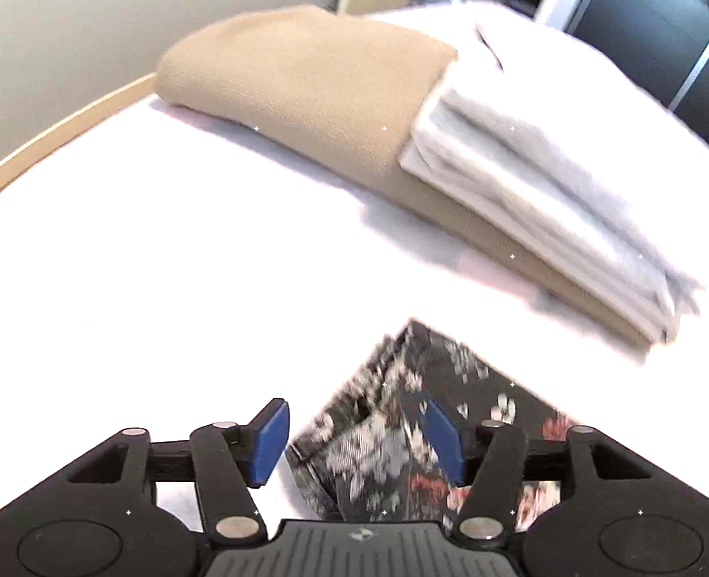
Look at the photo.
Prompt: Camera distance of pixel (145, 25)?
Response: Roughly 979 mm.

